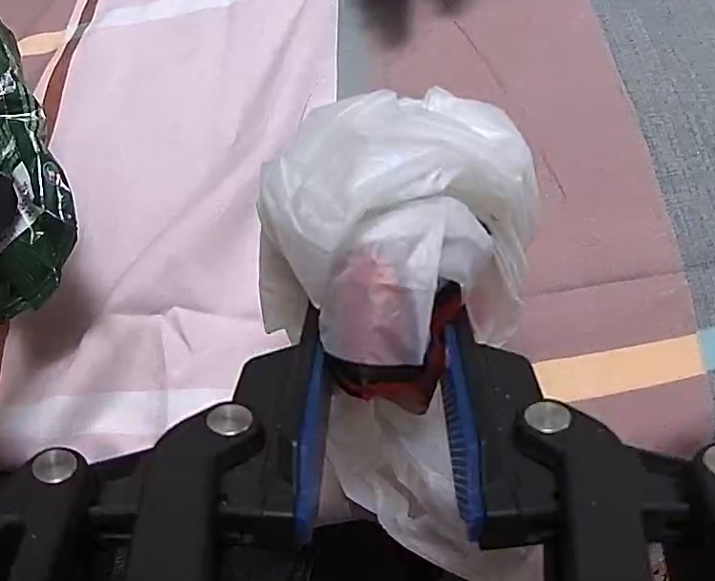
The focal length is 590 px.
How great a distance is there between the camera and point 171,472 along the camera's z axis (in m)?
0.073

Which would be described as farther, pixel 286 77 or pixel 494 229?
pixel 286 77

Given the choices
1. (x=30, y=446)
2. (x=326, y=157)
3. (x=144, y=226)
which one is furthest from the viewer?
(x=144, y=226)

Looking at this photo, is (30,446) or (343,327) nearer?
(343,327)

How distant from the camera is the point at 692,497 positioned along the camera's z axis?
2.68 inches

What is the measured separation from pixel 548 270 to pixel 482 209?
0.097 m

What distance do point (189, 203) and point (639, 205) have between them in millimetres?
172

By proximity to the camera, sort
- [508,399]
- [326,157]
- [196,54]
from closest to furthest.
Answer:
[508,399]
[326,157]
[196,54]

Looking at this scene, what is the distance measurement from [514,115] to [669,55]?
85 mm

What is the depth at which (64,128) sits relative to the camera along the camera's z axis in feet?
0.798

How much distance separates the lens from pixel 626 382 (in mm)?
181

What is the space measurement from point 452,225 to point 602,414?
0.110 metres

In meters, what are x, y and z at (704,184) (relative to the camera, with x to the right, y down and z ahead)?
(0.137, -0.036, 0.201)

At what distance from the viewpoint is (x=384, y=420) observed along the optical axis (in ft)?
0.401

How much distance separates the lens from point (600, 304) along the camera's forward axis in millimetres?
191

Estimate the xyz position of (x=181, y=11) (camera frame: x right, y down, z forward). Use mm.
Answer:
(-91, -135, 262)

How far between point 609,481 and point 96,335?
0.605 ft

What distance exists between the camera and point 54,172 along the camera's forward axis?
0.565 ft

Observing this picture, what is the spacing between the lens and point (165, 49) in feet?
0.831

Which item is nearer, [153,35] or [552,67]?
[552,67]

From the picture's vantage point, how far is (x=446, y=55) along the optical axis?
23.5 cm

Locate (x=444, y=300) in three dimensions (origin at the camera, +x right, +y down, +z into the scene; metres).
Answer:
(0.016, 0.002, 0.107)
